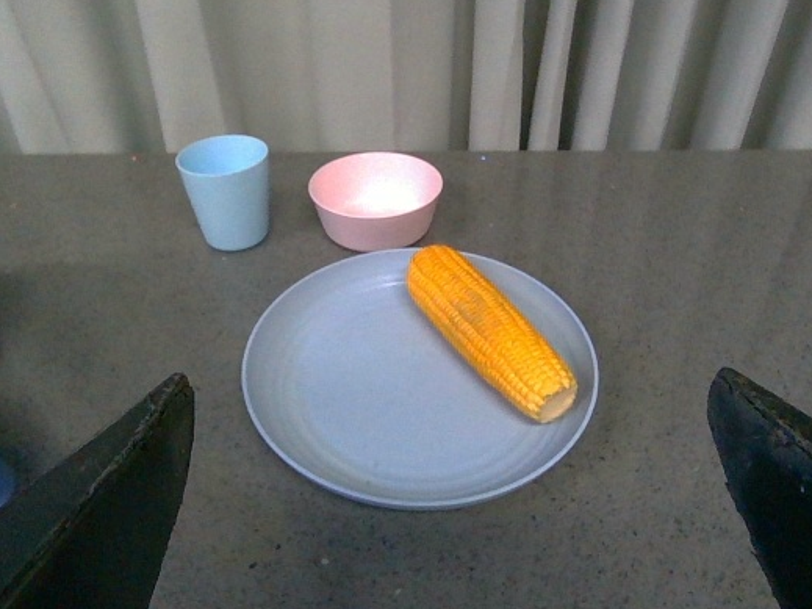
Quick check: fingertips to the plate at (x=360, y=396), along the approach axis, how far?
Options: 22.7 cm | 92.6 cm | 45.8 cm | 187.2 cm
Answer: 22.7 cm
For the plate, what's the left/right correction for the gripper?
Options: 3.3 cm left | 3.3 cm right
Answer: 3.3 cm left
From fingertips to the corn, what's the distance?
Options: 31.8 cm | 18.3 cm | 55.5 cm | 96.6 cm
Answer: 31.8 cm
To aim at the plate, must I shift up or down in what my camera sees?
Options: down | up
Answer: down
